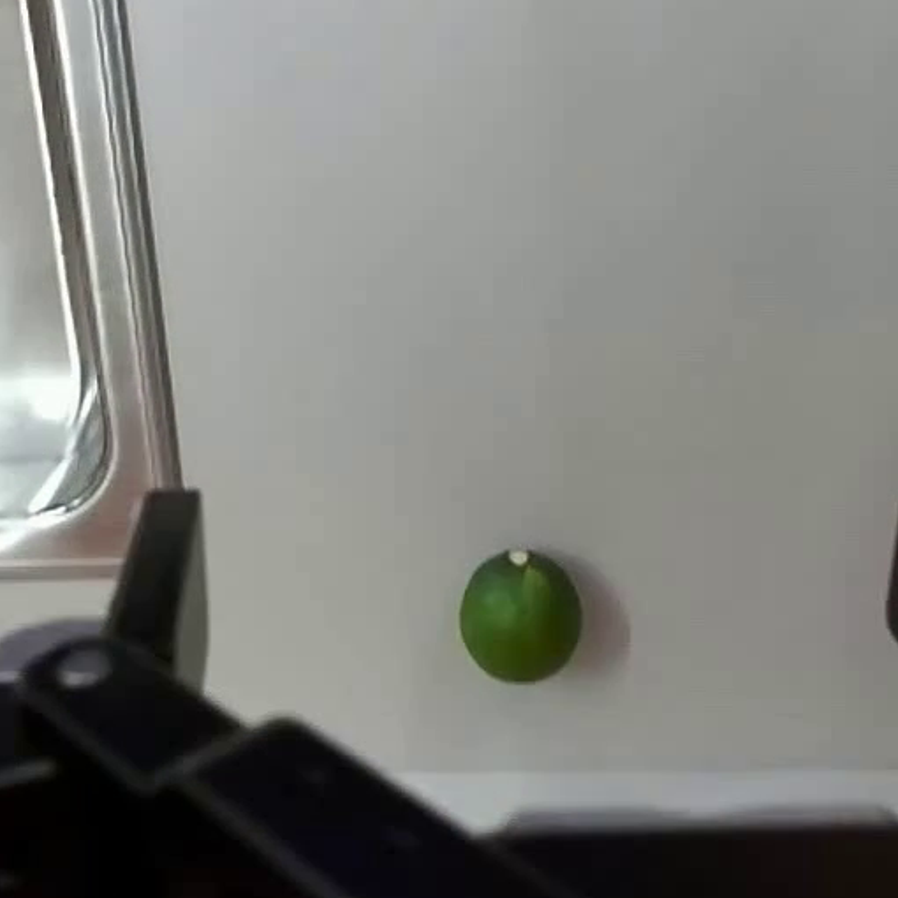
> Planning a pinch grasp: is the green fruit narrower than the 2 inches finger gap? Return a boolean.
False
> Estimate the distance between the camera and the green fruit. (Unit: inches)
24.0 inches
